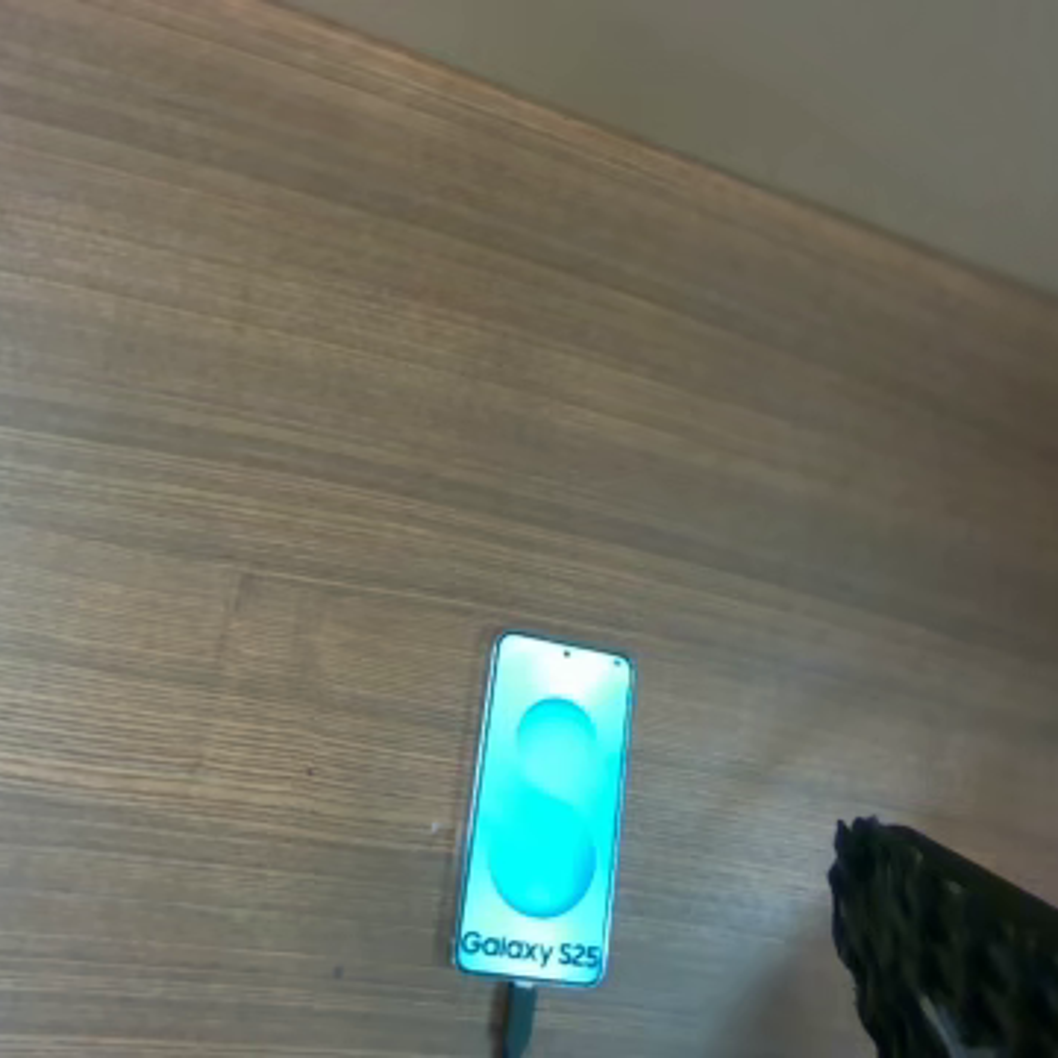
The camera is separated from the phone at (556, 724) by 43.1 centimeters.
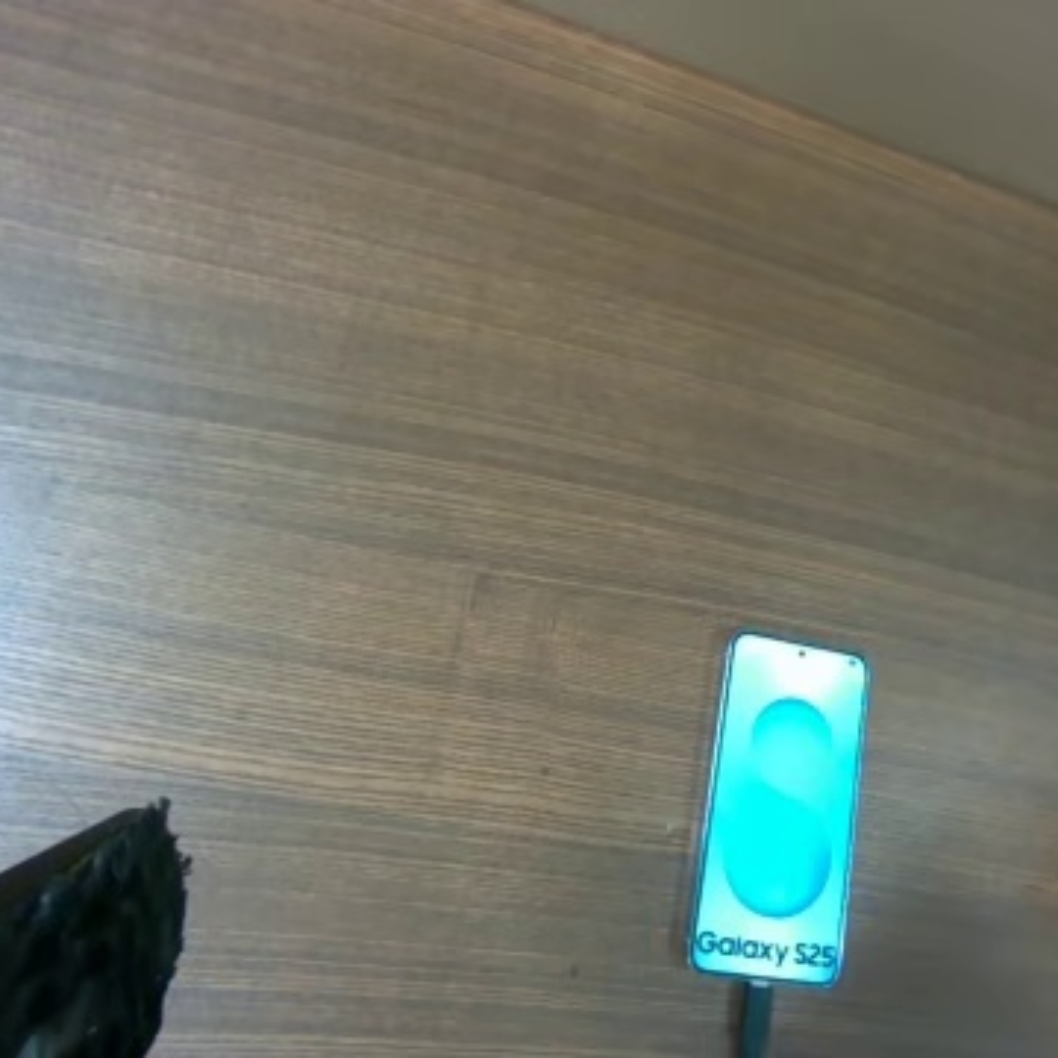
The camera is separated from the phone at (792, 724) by 43.1 centimeters.
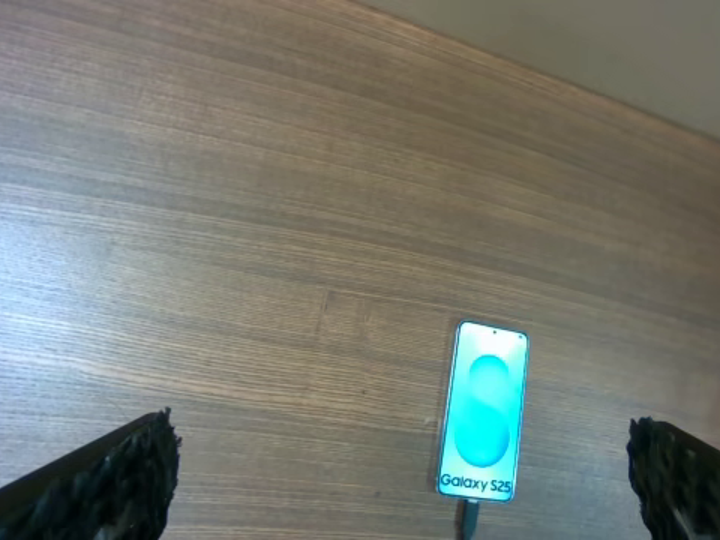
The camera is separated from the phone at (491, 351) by 43.3 centimeters.
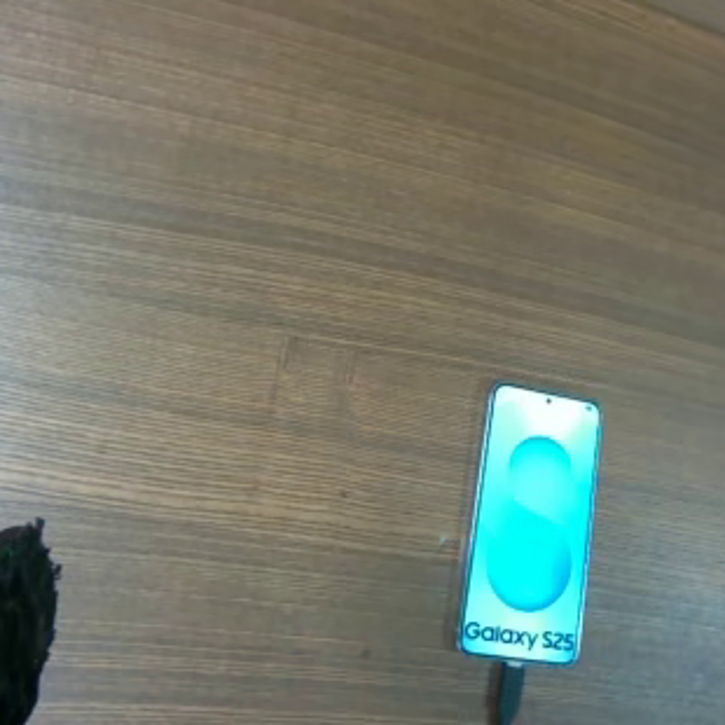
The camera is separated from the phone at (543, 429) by 43.3 centimeters.
